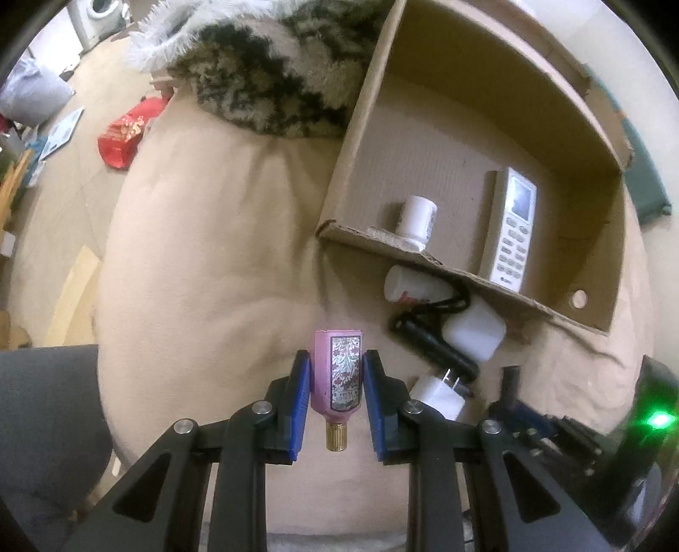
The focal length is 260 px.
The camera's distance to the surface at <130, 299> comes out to 15 cm.
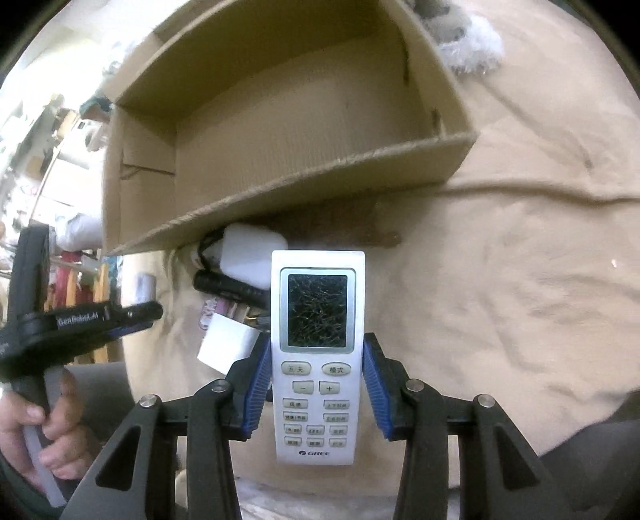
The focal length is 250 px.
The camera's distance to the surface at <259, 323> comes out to 18 cm.
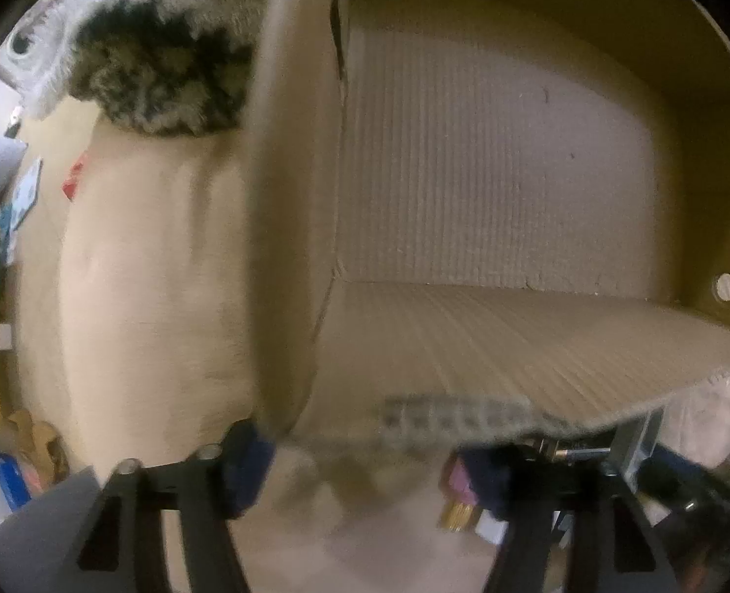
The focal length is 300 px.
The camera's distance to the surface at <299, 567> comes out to 11 cm.
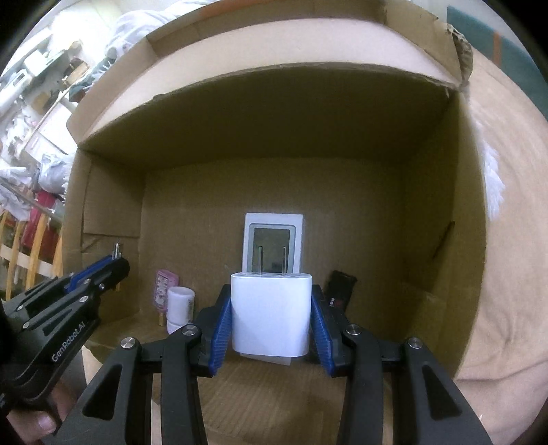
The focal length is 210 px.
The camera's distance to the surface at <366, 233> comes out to 15 cm.
